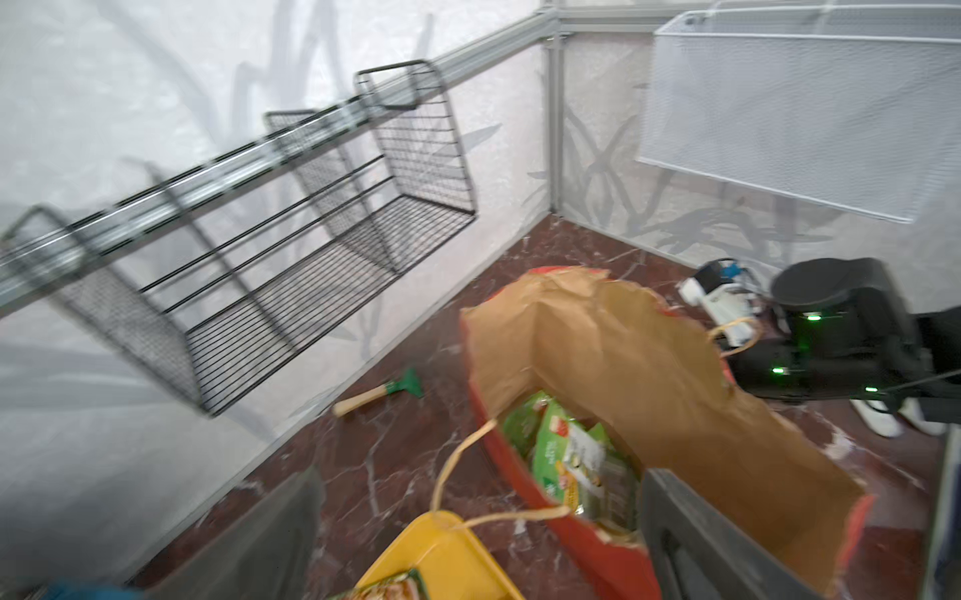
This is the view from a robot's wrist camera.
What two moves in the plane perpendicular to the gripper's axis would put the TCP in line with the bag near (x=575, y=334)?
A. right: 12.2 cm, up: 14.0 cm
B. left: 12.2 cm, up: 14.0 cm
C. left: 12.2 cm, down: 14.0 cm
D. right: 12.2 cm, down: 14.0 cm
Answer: D.
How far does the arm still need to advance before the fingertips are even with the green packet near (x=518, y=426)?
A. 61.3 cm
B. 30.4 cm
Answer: B.
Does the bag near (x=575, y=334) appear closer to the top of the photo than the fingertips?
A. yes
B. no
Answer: A.
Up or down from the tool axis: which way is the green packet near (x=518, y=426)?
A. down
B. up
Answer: A.
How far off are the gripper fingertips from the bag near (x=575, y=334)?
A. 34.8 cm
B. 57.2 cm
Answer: A.
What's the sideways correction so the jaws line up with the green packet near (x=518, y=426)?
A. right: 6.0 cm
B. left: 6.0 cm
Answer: A.
